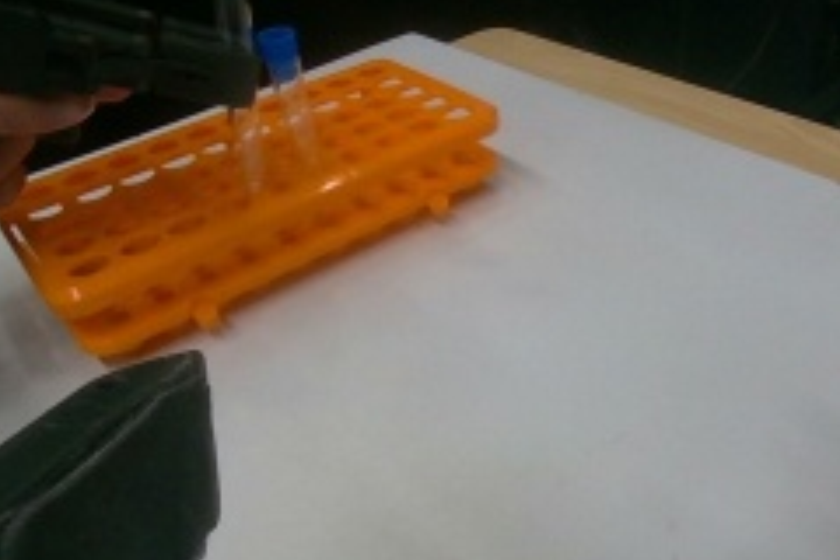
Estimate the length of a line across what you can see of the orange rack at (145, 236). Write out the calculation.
Physical span: about 23.6 cm
Edges: (36, 286), (496, 116)
Span in the image = sqrt((496 - 36)^2 + (286 - 116)^2) = 490 px
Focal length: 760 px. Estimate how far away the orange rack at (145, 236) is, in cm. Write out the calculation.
Distance from the camera = focal length * physical span / span in the image = 760 * 23.6 / 490 = 36.6 cm
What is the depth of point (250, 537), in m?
0.274
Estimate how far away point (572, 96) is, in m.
0.534
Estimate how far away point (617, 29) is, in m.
1.626
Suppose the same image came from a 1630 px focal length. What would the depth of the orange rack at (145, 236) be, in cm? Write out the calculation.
Distance from the camera = focal length * physical span / span in the image = 1630 * 23.6 / 490 = 78.5 cm
